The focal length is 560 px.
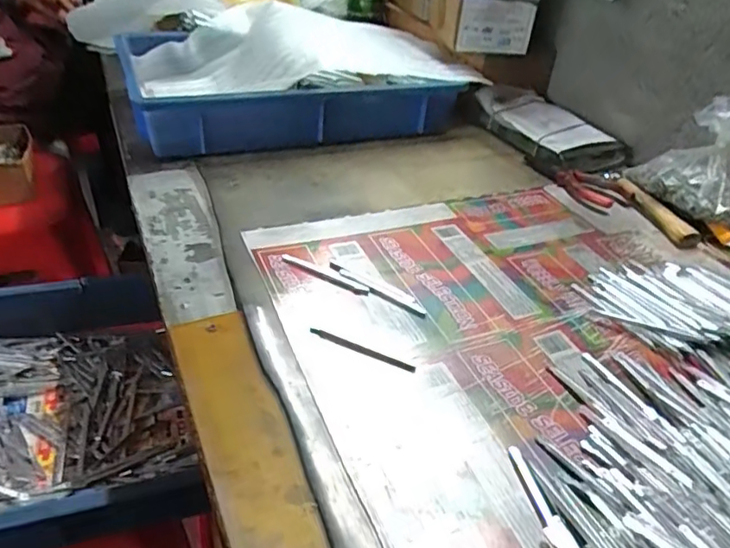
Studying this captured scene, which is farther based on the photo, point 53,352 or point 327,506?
point 53,352

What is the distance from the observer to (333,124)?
28.30 inches

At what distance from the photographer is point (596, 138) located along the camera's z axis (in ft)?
2.423

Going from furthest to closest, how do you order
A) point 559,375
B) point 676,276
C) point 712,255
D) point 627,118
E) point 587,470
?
1. point 627,118
2. point 712,255
3. point 676,276
4. point 559,375
5. point 587,470

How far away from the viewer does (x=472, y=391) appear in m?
0.410

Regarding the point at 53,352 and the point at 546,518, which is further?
the point at 53,352

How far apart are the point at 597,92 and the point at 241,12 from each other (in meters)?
0.524

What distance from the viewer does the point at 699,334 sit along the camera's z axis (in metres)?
0.459

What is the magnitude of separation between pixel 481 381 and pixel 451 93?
0.466m

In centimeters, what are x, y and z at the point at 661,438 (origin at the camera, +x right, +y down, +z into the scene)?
(19.5, 10.8, 36.5)

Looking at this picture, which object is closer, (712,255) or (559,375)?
(559,375)

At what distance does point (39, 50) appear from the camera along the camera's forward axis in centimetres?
127.9

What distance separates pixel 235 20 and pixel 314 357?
0.611 m

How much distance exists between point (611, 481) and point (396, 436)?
13.7 centimetres

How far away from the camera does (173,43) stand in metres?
0.830

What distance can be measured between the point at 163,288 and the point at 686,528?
41.2 cm

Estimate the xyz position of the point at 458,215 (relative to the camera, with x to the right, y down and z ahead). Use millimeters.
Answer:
(102, -64, 615)

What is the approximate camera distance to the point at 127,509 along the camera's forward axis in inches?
17.50

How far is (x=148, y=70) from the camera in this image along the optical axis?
84.9cm

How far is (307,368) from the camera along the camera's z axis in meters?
0.419

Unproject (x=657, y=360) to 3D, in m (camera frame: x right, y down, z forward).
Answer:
(0.234, 0.069, 0.444)

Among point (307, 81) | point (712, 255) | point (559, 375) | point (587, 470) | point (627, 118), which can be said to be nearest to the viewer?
point (587, 470)

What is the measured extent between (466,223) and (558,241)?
0.098m
